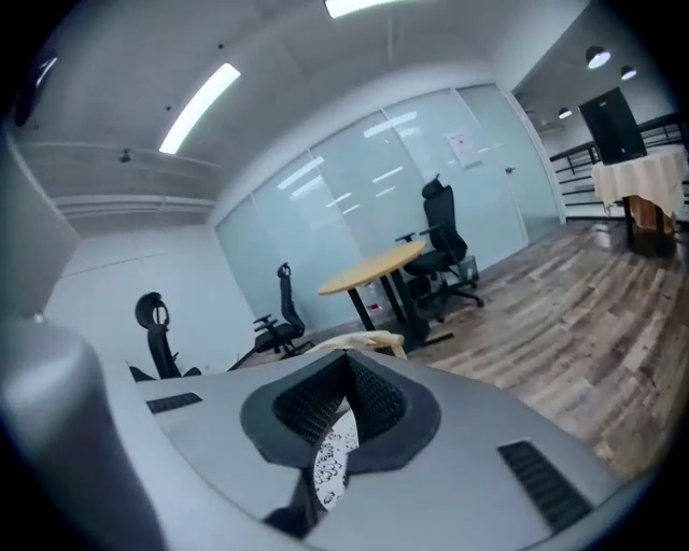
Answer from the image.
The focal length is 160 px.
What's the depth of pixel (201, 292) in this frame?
Approx. 206.1 cm.

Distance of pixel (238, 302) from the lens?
Approx. 254.4 cm.

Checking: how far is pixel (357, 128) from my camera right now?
Approx. 128.9 cm.

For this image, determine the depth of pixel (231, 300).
Approx. 245.4 cm.

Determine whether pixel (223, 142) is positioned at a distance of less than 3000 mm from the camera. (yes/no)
Yes.

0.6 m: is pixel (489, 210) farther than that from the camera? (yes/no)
Yes.

